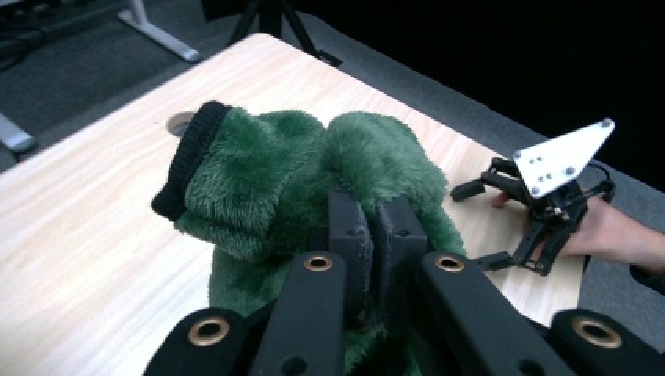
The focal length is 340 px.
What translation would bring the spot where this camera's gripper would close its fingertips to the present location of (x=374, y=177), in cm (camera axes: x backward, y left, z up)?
(1.7, -0.2, 1.0)

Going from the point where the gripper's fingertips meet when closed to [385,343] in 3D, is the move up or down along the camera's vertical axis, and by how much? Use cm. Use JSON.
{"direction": "down", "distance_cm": 3.5}

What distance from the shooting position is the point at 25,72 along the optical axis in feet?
4.487

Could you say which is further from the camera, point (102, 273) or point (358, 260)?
point (102, 273)

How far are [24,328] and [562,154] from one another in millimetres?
497

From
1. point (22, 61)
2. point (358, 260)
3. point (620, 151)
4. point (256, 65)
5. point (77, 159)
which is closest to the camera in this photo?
point (358, 260)

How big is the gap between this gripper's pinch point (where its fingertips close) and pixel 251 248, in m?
0.039

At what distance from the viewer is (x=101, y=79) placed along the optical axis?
4.634 feet

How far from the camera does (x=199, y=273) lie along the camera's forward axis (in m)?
0.338

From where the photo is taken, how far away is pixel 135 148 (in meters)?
0.417

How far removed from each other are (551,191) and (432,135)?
21.9 cm

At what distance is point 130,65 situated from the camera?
149.1cm

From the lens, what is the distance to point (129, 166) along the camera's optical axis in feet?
1.313

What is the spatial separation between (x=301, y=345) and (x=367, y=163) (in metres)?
0.058

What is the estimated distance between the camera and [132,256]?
338 millimetres

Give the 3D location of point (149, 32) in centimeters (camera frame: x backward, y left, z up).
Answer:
(-159.7, 86.4, 73.9)

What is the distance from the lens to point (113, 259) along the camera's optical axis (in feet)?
1.093

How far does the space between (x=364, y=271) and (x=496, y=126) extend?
62.22 inches

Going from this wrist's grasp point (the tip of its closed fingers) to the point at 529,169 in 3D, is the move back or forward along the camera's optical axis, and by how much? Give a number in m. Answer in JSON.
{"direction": "forward", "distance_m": 0.210}

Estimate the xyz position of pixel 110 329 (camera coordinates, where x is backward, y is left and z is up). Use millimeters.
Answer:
(-297, 195, -125)

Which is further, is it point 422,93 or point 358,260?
point 422,93

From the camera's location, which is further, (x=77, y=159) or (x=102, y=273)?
(x=77, y=159)

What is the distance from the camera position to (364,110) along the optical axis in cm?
52.2

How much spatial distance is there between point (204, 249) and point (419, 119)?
36.1cm

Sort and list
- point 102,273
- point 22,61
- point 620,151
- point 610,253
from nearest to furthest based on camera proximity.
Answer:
point 102,273 < point 610,253 < point 620,151 < point 22,61

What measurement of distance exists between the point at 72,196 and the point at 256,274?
0.351 meters

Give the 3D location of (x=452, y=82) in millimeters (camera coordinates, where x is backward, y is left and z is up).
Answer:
(-1468, -518, 459)
